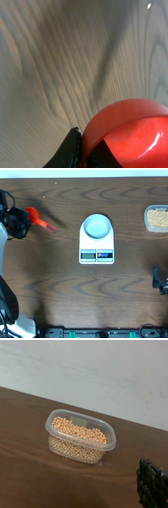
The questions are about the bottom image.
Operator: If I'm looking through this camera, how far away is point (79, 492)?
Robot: 28.0 cm.
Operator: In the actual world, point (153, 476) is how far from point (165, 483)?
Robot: 0.8 cm.
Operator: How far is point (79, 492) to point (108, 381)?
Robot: 42.4 cm.
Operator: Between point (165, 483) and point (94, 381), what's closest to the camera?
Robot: Point (165, 483).
